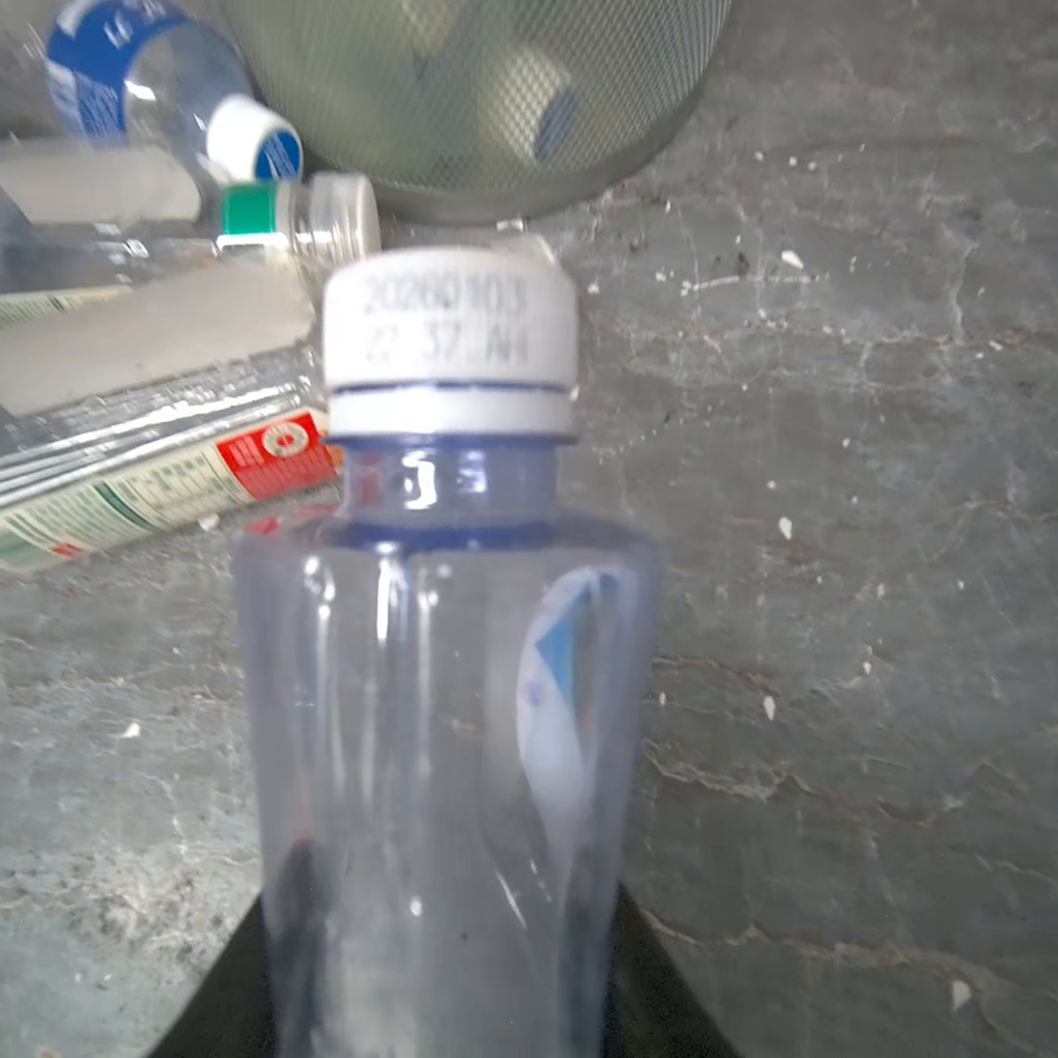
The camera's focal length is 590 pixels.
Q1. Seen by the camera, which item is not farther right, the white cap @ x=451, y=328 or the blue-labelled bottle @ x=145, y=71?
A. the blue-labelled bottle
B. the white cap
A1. A

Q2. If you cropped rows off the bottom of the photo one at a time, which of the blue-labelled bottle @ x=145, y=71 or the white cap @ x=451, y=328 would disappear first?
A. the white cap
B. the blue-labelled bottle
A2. A

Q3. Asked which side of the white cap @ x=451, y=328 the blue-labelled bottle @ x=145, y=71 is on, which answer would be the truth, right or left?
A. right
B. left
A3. B

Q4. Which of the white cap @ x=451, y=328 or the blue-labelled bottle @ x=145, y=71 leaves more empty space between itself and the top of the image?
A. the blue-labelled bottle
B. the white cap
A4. B

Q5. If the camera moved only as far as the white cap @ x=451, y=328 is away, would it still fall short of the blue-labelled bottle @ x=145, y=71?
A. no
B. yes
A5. B

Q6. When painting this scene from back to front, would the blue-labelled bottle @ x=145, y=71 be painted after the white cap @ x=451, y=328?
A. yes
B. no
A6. B

